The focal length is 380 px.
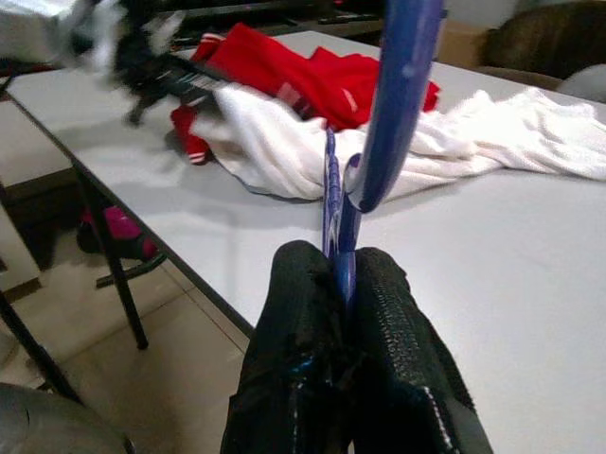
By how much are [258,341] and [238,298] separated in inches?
8.01

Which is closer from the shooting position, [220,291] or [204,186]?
[220,291]

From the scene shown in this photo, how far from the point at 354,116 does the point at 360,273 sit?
0.368 meters

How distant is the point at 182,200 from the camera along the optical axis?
349mm

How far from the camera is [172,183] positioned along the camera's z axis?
0.369 m

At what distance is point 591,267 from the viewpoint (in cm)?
29.5

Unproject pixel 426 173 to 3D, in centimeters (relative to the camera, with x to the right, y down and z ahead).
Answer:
(11.7, -5.1, 36.6)

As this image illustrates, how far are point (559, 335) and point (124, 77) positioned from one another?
38.0 centimetres

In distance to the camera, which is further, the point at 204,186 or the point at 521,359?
the point at 204,186

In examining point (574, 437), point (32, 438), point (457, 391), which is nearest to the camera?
point (457, 391)

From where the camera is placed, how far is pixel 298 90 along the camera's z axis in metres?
0.383

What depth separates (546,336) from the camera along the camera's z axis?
0.792ft

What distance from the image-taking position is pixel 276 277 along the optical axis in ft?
0.253

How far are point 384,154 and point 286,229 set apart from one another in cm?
26.7

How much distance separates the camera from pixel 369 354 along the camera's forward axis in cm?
6.3

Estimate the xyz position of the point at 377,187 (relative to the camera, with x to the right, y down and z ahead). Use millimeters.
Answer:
(11, -6, 57)

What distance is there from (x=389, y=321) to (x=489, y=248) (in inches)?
10.93

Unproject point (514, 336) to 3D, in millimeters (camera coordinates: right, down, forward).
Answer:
(132, 68, 240)

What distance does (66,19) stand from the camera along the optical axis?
30.2cm

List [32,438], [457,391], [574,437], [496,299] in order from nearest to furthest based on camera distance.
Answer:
[457,391], [574,437], [496,299], [32,438]

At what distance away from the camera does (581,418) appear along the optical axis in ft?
0.659

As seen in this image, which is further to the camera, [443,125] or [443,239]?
[443,125]

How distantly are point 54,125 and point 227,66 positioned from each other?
0.236 metres
